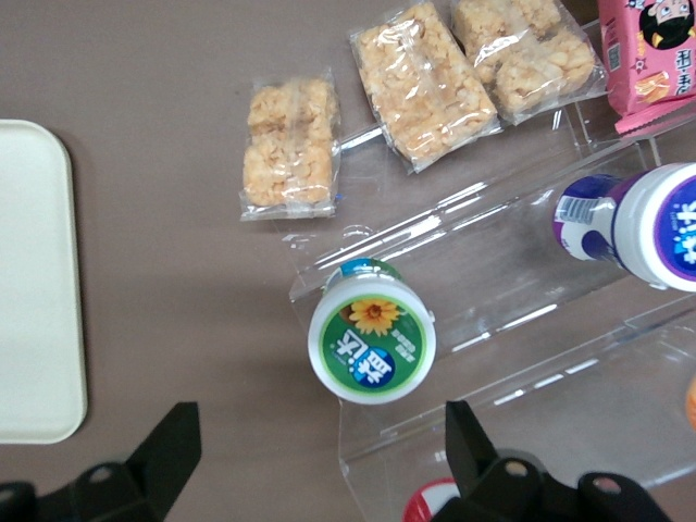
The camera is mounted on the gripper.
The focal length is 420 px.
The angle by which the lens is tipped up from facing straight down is 7°.
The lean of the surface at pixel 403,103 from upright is 70°.
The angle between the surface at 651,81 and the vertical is 82°.
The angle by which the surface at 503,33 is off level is 15°.
